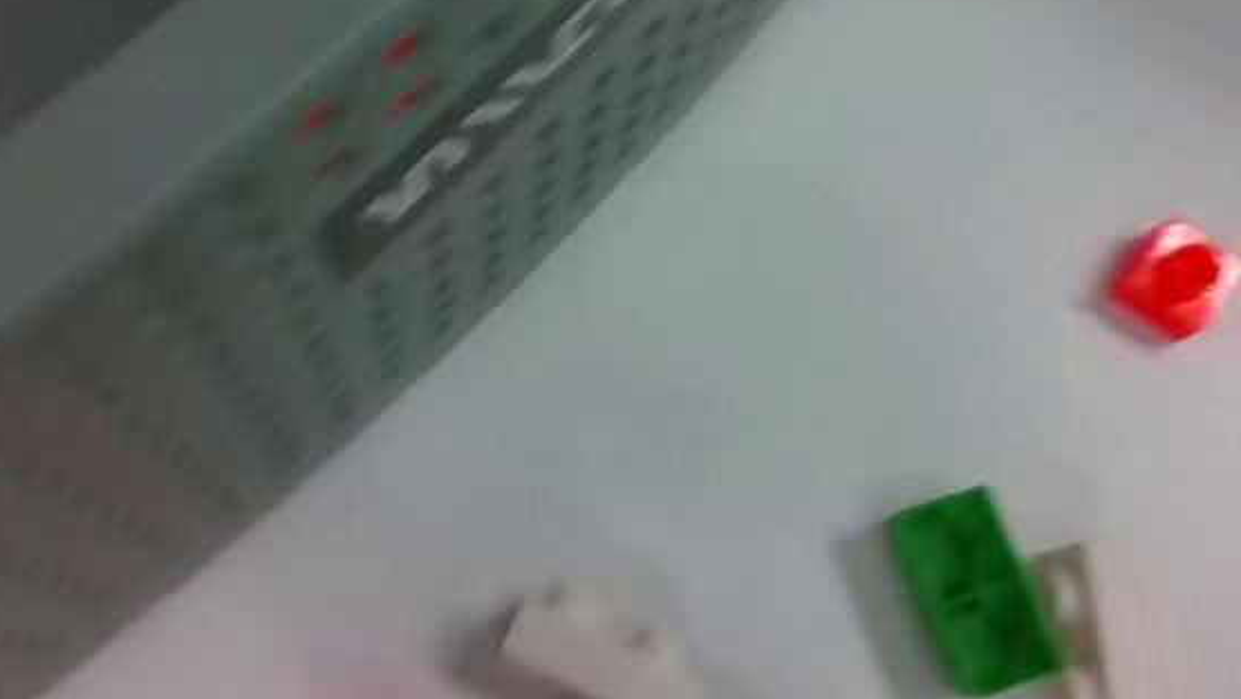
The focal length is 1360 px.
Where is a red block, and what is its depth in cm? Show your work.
Pixel: (1170, 276)
Edge pixels: (1146, 324), (1203, 238)
Span in pixels = √((1203 - 1146)² + (324 - 238)²) = 103 px
Real span ≈ 1.8 cm
Depth = focal length · real span / span in pixels = 1360 · 1.8 / 103 = 23.8 cm
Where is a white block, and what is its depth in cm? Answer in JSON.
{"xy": [594, 657], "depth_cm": 21.8}
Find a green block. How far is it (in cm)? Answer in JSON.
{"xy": [973, 583], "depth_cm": 22.8}
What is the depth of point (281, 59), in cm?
8.9
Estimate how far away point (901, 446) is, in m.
0.24
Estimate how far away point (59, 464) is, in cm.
13.1
